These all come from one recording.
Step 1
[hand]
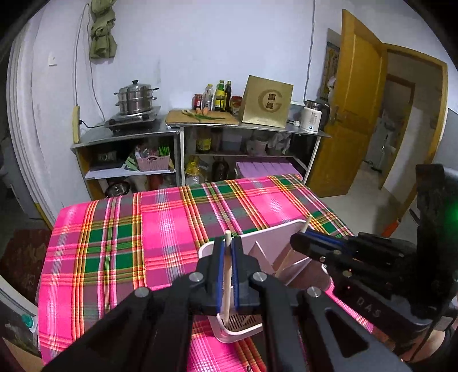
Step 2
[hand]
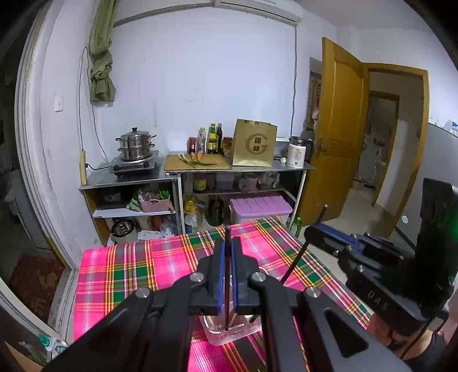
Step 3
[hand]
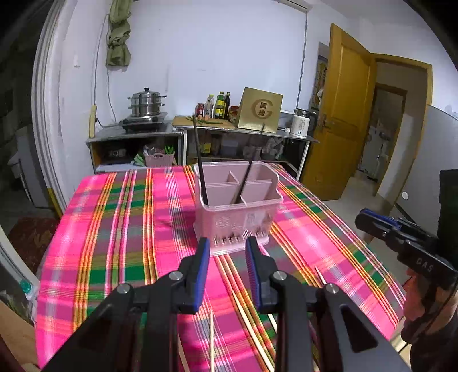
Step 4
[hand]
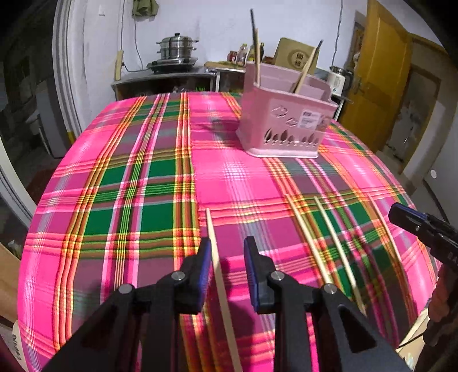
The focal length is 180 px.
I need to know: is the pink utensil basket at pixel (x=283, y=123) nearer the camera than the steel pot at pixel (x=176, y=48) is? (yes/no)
Yes
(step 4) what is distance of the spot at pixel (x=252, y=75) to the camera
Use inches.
8.2 inches
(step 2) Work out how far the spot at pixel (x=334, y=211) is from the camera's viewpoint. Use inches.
74.5 inches
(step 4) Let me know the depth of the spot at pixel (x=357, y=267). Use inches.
5.9 inches
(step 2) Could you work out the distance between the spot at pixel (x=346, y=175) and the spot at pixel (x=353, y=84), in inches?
40.4 inches
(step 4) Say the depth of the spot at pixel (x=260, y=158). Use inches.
10.4 inches
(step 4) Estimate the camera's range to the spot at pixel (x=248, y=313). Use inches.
4.8 inches
